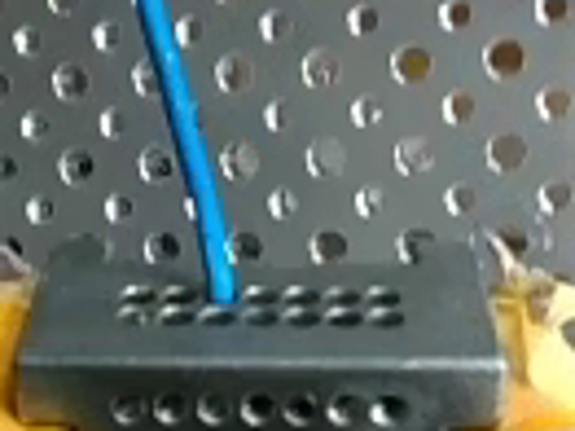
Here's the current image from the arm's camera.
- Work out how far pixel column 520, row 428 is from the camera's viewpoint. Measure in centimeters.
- 12cm.
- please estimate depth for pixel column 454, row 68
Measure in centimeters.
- Approximately 29cm.
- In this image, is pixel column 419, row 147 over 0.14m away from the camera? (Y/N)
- Y.
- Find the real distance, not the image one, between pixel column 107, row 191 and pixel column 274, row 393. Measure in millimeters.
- It comes to 200mm.
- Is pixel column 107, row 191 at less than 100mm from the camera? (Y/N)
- N.
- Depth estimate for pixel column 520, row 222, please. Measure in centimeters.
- Somewhere near 29cm.
